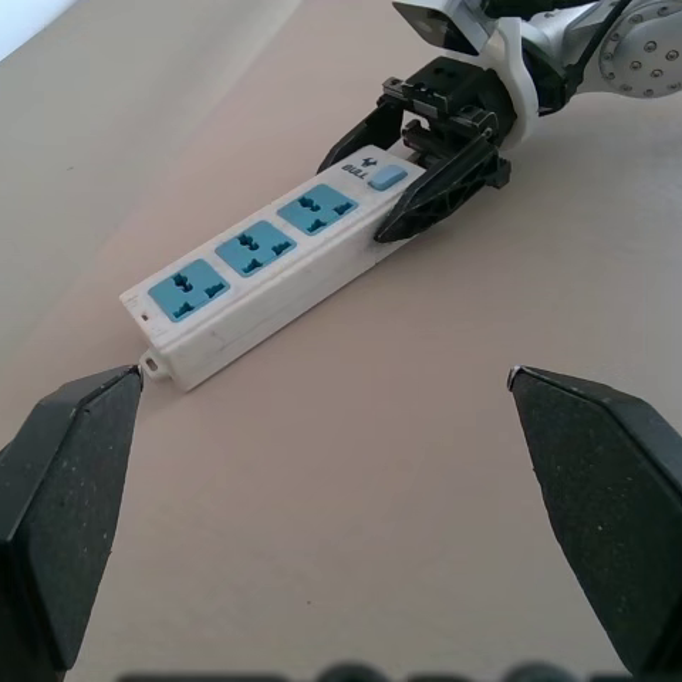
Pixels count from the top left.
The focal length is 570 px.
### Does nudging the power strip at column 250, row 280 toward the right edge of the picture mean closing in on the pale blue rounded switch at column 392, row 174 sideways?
Yes

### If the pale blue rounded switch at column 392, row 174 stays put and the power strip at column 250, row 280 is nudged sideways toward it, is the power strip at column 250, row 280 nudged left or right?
Right

